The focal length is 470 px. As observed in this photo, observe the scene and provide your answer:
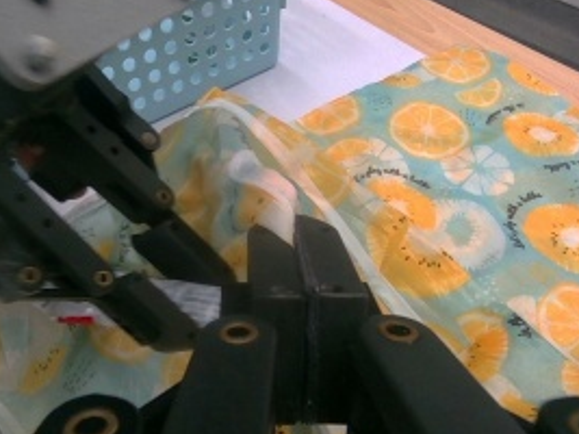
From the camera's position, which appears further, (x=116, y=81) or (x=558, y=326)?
(x=116, y=81)

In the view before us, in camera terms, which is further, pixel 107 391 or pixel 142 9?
pixel 107 391

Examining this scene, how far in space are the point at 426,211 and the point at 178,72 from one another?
184 millimetres

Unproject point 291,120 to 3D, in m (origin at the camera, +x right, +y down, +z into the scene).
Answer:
(0.001, -0.068, 0.335)

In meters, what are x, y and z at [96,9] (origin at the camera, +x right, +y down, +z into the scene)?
(-0.039, -0.042, 0.092)

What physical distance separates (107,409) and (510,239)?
259mm

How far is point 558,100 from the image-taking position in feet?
1.109

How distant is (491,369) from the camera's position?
0.221 meters

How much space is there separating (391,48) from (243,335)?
0.363 meters

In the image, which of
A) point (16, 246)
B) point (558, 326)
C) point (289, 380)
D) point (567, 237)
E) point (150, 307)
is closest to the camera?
point (289, 380)

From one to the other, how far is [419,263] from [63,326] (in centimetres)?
18.3

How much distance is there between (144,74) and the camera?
0.986ft

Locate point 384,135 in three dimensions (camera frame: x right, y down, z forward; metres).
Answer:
(0.062, -0.053, 0.319)

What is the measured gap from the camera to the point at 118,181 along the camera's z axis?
6.36 inches

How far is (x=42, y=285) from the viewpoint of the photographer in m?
0.131

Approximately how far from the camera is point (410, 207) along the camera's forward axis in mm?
282

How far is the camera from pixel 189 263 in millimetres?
172

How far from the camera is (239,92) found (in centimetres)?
35.4

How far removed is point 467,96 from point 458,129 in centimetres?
3.3

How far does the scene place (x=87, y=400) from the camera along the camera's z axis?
57 millimetres

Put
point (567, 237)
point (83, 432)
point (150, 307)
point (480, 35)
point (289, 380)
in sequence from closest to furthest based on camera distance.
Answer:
point (83, 432) → point (289, 380) → point (150, 307) → point (567, 237) → point (480, 35)

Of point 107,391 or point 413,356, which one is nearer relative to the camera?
point 413,356

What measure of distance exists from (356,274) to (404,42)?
0.389 meters
